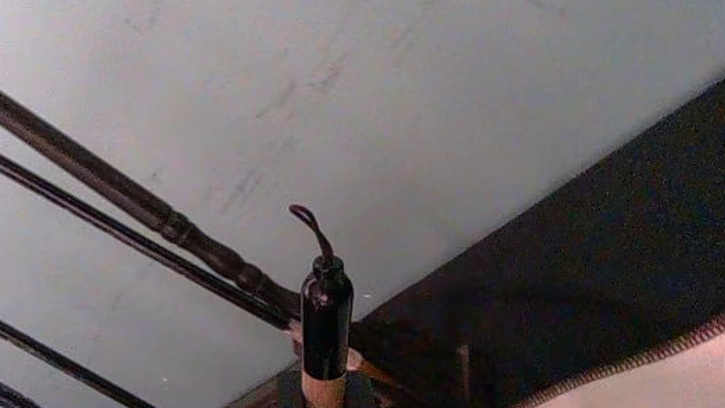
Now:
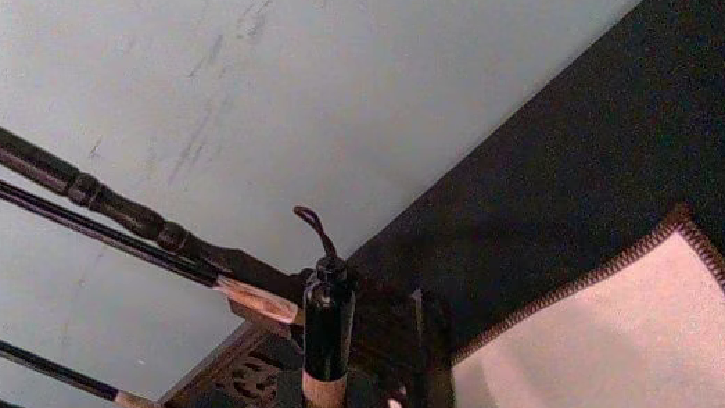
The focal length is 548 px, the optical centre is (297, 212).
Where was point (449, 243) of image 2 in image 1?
[496, 301]
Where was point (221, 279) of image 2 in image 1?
[292, 323]
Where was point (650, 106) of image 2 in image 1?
[713, 195]
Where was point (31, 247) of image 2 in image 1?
[77, 259]
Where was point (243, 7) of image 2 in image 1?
[319, 59]
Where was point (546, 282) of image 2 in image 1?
[598, 354]
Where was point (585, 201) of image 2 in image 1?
[642, 280]
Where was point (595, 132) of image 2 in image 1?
[654, 213]
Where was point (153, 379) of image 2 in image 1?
[173, 398]
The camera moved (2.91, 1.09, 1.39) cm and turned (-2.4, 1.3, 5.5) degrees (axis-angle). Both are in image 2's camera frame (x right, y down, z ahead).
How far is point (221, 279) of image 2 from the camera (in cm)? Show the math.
In image 1: (292, 323)
Lens distortion: small
Without the rotation = (292, 323) rotated by (2.4, -1.3, -5.5) degrees = (289, 300)
Disparity in x = 289 - 221 = 68 px
Pixels from centre = 289 - 297 = -8 px
Depth = (focal length * move right - pixels from centre * move ahead) / disparity = (548 * 2.91 - (-8) * 1.39) / 68 = (1594.68 - (-11.12)) / 68 = 1605.8 / 68 = 23.6 cm
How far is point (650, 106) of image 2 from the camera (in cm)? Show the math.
In image 1: (713, 195)
Lens distortion: small
Without the rotation = (713, 195) rotated by (2.4, -1.3, -5.5) degrees = (691, 134)
Disparity in x = 691 - 650 = 41 px
Pixels from centre = 691 - 297 = 394 px
Depth = (focal length * move right - pixels from centre * move ahead) / disparity = (548 * 2.91 - 394 * 1.39) / 41 = (1594.68 - 547.66) / 41 = 1047.02 / 41 = 25.5 cm
